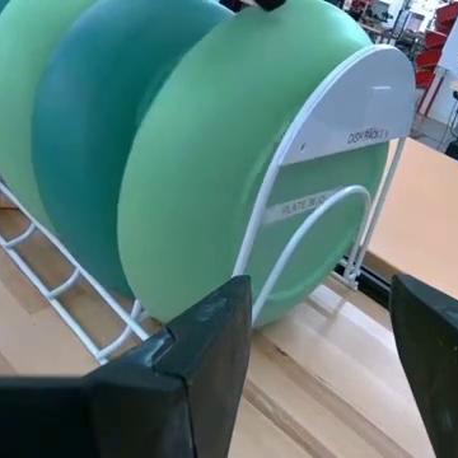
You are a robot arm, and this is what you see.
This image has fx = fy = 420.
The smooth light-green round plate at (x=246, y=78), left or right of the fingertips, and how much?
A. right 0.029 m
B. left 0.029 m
B.

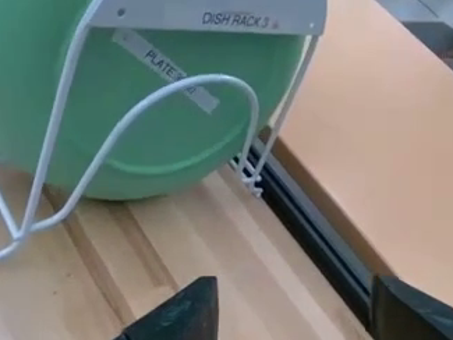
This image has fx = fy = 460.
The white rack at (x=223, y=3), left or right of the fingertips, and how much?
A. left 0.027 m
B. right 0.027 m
A.

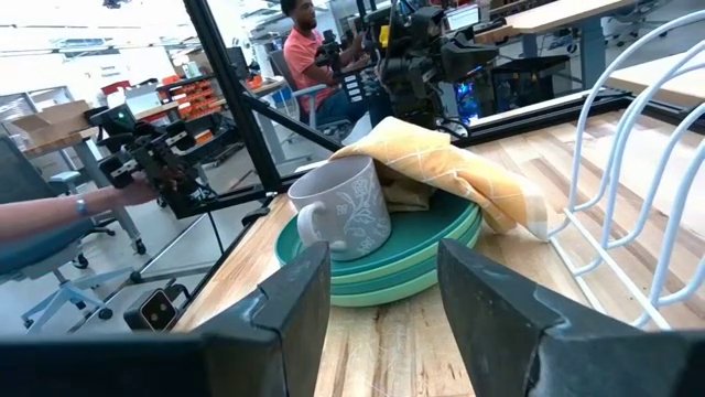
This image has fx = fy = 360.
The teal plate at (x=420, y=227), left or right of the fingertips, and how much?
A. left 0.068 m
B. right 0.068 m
B.

